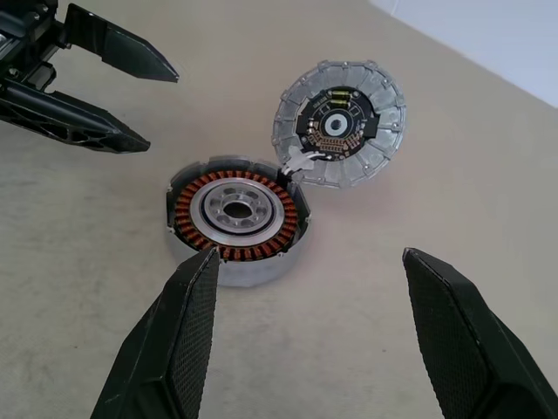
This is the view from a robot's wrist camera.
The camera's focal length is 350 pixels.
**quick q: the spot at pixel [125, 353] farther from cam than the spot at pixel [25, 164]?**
No.

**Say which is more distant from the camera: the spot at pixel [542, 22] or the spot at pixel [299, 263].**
spot at pixel [542, 22]

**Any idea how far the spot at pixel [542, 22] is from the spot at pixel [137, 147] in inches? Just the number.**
21.8

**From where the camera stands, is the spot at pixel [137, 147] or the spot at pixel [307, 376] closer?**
spot at pixel [307, 376]

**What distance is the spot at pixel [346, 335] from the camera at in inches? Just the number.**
7.2

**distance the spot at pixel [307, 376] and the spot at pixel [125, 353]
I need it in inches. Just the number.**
4.7

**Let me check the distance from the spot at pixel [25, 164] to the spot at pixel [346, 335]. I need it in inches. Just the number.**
9.4

